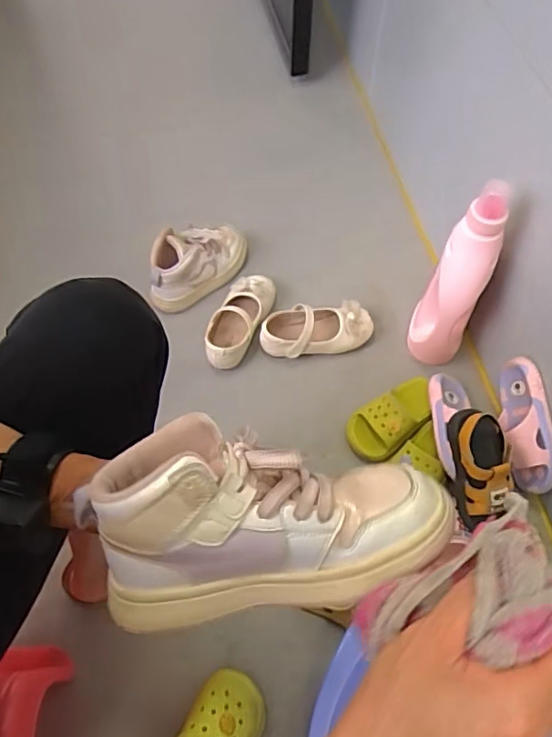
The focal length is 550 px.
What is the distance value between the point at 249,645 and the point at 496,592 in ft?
1.725

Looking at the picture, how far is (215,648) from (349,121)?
1.027 metres

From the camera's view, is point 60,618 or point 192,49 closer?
point 60,618

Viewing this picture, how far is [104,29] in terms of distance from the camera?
55.86 inches

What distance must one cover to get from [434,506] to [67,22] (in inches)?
62.64

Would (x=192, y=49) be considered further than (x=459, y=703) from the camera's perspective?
Yes

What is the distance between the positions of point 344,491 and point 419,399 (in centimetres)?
58.5

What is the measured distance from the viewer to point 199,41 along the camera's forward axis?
1321 millimetres

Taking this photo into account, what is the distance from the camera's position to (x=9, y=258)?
1146 mm

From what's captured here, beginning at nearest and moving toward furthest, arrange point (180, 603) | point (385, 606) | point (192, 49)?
point (385, 606), point (180, 603), point (192, 49)

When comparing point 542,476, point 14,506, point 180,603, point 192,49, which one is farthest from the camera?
point 192,49

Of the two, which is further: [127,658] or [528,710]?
[127,658]

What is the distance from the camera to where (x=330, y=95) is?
4.080ft

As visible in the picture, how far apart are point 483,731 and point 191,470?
166 millimetres

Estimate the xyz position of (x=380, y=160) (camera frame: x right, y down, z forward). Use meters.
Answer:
(0.204, -0.401, 1.108)

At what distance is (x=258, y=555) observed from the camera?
28.7 centimetres

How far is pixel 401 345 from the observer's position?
0.913 m

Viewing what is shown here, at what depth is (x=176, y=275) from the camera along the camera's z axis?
902 mm

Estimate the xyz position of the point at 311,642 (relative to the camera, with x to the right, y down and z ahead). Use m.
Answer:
(0.045, 0.349, 0.676)

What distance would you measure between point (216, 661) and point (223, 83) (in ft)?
3.894

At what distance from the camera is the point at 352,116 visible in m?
1.194

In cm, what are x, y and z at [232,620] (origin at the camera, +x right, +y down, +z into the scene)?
(-5.6, 33.0, 69.9)

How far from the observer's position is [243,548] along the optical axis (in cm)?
28.3
